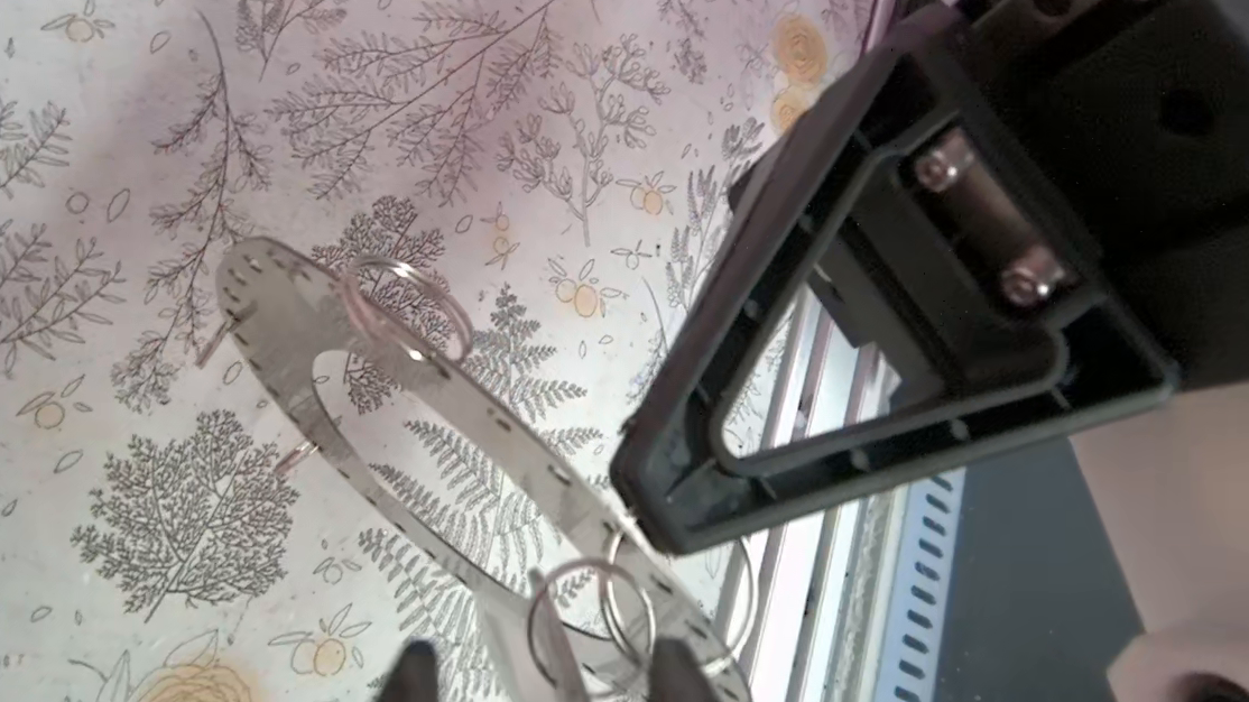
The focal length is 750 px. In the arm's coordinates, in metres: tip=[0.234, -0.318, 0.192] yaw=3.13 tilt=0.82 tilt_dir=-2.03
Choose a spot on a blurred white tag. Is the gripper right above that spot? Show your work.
Blurred white tag: at (560, 694)
Where the gripper would land: (309, 545)
Error right in the picture ≈ 0.094 m
Error up in the picture ≈ -0.053 m
Picture right, in the arm's axes = (cos(yaw), sin(yaw)) = (cos(3.13), sin(3.13)) = (-1.000, 0.012)
Picture up, in the arm's axes = (-sin(yaw), cos(yaw)) = (-0.012, -1.000)
Move = error right × picture right + error up × picture up = 0.094 × (-1.000, 0.012) + (-0.053) × (-0.012, -1.000) = (-0.093, 0.054) m
Goal = tip + move = (0.234, -0.318) + (-0.093, 0.054) = (0.141, -0.264) m
Distance to move = √((-0.093)² + 0.054²) = 0.108 m
Lined up (within 0.02 m)? 0.108 ≥ 0.02, so no
